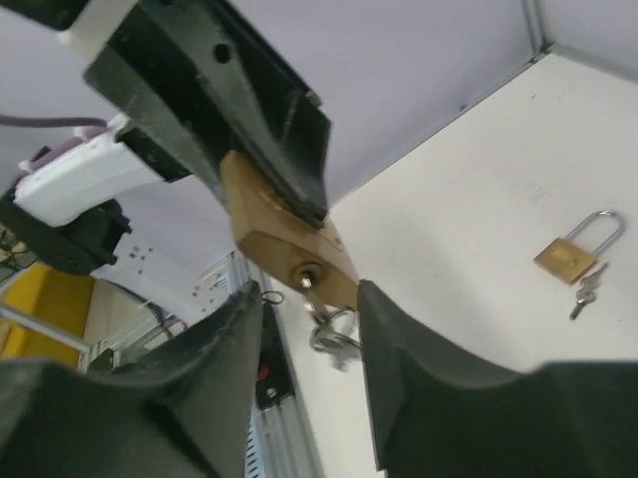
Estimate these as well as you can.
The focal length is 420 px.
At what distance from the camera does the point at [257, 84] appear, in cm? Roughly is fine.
20 centimeters.

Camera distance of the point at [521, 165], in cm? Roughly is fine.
68 centimeters.

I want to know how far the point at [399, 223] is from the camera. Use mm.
745 millimeters.

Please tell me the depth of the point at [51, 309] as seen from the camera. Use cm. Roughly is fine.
261 centimeters.

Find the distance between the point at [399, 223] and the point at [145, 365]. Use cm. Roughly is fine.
70 centimeters.

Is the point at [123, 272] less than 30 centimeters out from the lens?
No.

